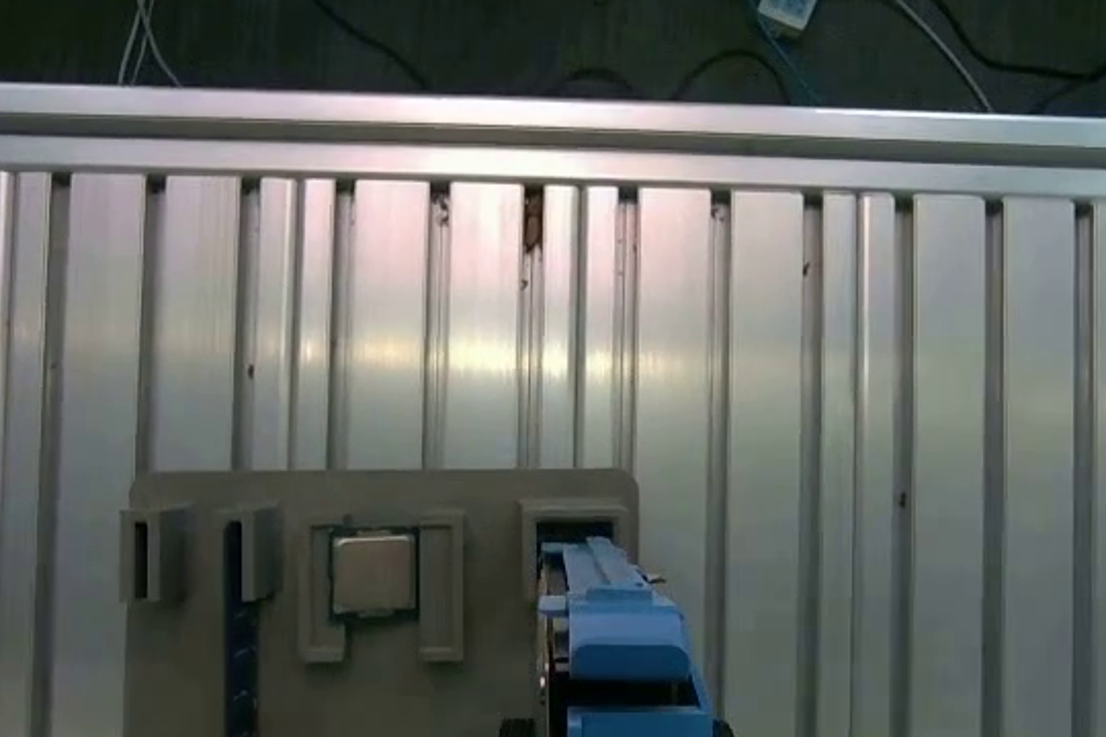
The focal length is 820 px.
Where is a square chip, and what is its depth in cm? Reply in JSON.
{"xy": [373, 576], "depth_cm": 32.2}
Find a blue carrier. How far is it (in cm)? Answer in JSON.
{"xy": [623, 729], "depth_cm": 11.7}
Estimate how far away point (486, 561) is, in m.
0.33
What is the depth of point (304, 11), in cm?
118.3
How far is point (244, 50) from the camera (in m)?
1.18
